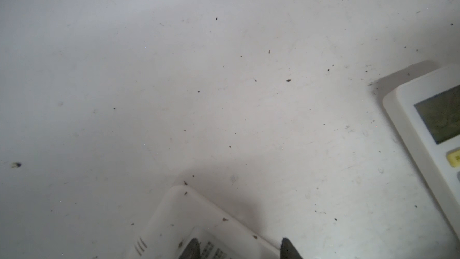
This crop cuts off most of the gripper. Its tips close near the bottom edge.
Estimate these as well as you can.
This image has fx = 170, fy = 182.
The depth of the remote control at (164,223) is 10.2 cm.
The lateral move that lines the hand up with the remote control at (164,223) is 4.3 cm left.
